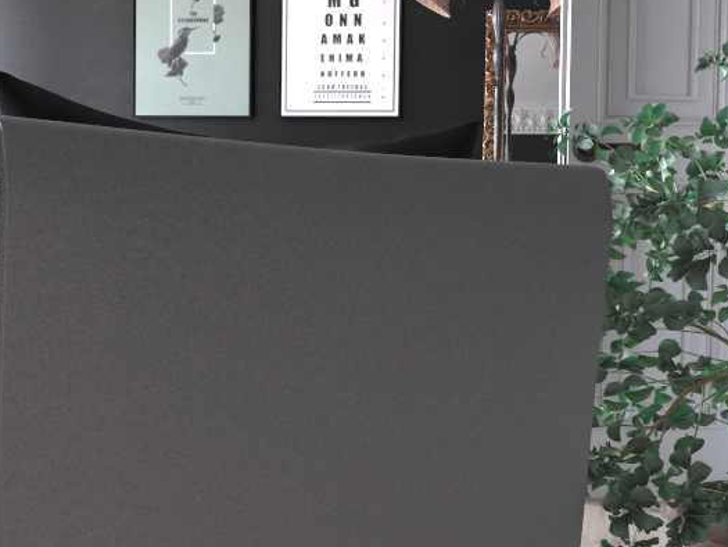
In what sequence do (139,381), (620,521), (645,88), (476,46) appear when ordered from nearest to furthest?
(139,381), (620,521), (645,88), (476,46)

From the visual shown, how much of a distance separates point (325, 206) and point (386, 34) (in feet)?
22.6

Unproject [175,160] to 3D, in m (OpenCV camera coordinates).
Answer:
(-0.15, -0.09, 1.01)

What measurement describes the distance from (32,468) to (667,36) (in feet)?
9.34

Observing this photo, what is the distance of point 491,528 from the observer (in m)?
1.26

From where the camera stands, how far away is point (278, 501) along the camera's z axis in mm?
1073

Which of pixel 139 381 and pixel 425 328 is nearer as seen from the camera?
pixel 139 381

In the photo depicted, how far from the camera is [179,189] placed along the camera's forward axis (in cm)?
100

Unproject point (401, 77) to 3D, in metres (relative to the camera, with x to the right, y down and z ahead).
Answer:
(0.24, -1.24, 7.80)

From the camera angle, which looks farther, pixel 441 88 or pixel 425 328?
pixel 441 88

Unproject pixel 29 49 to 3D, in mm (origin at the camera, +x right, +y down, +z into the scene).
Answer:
(-2204, -1477, 8265)

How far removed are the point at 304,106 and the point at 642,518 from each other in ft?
21.8

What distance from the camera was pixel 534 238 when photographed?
1262 mm

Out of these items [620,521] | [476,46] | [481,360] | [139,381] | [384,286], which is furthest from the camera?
[476,46]

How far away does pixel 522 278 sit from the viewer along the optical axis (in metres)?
1.25

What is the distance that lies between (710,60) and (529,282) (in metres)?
0.50

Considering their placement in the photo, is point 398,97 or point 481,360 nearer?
point 481,360

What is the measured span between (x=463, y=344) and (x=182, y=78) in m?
7.08

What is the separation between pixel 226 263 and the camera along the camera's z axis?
3.35 feet

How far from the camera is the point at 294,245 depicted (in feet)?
3.49

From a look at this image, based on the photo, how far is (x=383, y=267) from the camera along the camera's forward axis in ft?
3.70

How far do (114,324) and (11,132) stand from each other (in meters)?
0.16

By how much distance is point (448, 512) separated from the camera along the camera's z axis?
121cm
